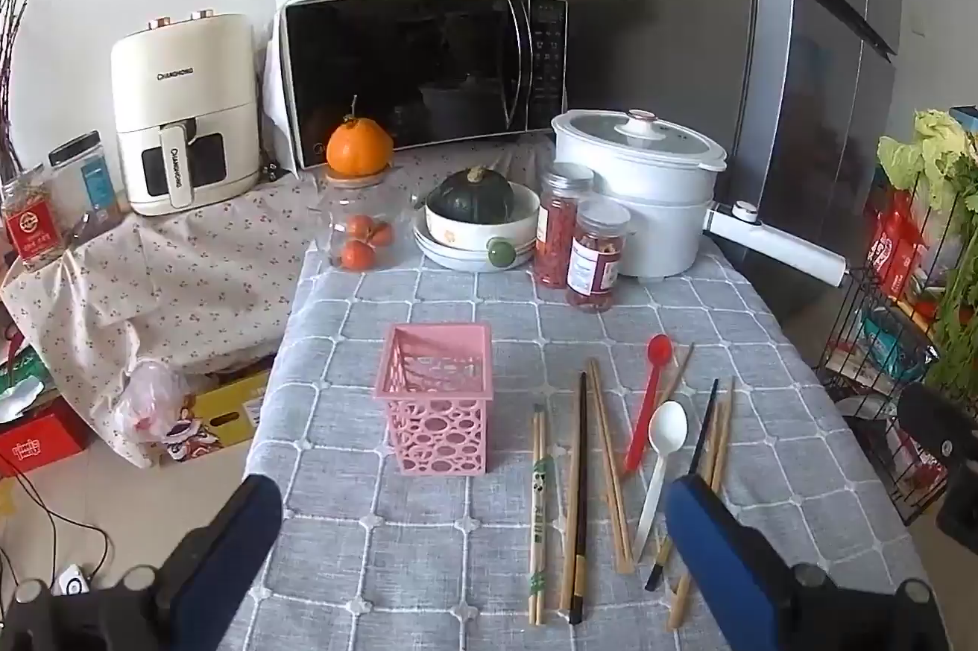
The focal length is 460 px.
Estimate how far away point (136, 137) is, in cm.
46.6
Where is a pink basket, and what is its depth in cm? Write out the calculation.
Pixel: (436, 370)
Opposite edges: (433, 324), (433, 474)
Span in pixels = 474 − 324 = 150 px
Physical span ≈ 11.6 cm
Distance = focal length × physical span / span in pixels = 460 × 11.6 / 150 = 35.6 cm
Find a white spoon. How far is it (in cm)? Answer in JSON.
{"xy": [668, 424], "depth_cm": 38.0}
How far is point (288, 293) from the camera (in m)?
0.704
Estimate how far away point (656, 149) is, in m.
0.474
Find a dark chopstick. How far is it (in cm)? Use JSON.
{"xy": [581, 498], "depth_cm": 33.0}
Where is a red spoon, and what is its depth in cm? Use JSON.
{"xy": [660, 350], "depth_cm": 46.0}
